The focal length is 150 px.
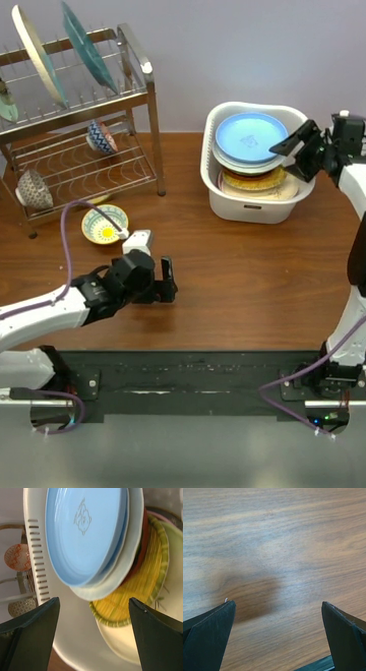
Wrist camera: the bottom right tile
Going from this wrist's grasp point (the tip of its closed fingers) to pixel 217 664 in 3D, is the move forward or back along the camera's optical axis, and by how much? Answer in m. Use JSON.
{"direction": "back", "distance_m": 0.035}

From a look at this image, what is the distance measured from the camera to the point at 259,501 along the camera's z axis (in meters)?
0.187

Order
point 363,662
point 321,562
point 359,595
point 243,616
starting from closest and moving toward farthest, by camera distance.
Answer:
point 363,662 < point 243,616 < point 321,562 < point 359,595

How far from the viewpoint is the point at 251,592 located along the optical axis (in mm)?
197

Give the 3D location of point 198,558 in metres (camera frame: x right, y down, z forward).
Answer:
(-0.087, -0.024, 0.176)

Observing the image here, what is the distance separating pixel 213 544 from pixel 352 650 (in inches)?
6.78

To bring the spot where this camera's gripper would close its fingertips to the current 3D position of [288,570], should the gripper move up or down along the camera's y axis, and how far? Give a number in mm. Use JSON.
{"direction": "up", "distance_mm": 38}

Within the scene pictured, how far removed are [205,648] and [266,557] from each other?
0.128m

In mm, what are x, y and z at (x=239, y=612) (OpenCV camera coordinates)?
(-45, 43, 195)

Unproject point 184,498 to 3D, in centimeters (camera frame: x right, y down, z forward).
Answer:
(-9.6, -8.7, 16.7)

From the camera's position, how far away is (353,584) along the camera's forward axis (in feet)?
0.791

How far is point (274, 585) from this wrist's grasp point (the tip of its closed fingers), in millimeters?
59

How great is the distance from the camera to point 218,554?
0.182 m

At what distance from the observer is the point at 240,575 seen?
0.626 feet

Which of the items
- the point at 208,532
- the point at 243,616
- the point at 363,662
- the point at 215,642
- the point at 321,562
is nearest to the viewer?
the point at 363,662

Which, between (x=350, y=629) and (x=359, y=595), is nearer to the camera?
(x=350, y=629)

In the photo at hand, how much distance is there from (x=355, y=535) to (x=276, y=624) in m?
0.188

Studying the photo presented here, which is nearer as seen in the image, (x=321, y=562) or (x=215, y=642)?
(x=215, y=642)

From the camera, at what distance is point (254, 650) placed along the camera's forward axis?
0.207 meters

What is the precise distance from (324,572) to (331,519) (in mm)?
80

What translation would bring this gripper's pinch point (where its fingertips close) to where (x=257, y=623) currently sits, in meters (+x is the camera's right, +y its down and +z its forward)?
(-0.027, 0.034, 0.055)

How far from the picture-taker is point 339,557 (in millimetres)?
228

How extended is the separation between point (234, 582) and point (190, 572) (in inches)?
1.95

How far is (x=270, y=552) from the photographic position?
0.649 ft

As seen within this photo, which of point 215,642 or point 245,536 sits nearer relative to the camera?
point 215,642

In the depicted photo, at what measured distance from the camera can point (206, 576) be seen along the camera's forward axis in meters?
0.181

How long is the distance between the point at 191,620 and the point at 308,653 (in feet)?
0.638
